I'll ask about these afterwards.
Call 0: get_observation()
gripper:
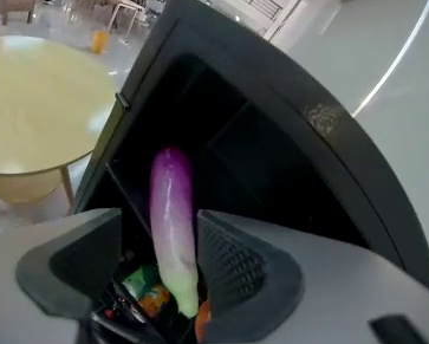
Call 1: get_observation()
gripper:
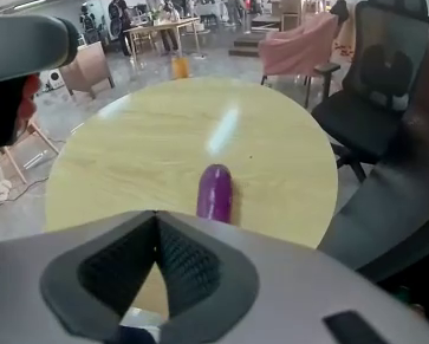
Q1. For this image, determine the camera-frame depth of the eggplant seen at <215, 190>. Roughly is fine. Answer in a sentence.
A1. The distance between the lens and the eggplant seen at <215, 190> is 0.25 meters.

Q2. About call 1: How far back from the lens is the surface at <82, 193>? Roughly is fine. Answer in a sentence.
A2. The picture puts the surface at <82, 193> at a depth of 0.27 meters.

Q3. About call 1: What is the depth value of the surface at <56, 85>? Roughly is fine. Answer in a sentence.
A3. From where the picture was taken, the surface at <56, 85> is about 2.31 meters away.

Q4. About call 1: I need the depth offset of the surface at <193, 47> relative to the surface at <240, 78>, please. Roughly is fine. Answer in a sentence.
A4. The distance from the camera to the surface at <193, 47> exceeds that to the surface at <240, 78> by 0.94 meters.

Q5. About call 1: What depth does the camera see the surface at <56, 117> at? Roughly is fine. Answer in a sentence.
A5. Along the camera's viewing axis, the surface at <56, 117> is 1.75 meters out.

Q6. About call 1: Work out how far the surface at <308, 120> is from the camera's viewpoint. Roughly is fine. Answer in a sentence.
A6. The scene depth at the surface at <308, 120> is 0.38 meters.

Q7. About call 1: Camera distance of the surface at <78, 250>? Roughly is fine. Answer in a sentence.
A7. The surface at <78, 250> lies at roughly 0.06 meters from the camera.

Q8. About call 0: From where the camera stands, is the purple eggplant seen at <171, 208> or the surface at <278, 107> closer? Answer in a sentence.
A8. Of the purple eggplant seen at <171, 208> and the surface at <278, 107>, the one in front from the camera's view is the surface at <278, 107>.

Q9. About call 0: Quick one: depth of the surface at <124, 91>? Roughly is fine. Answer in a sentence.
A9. The surface at <124, 91> sits 0.14 meters from the camera.

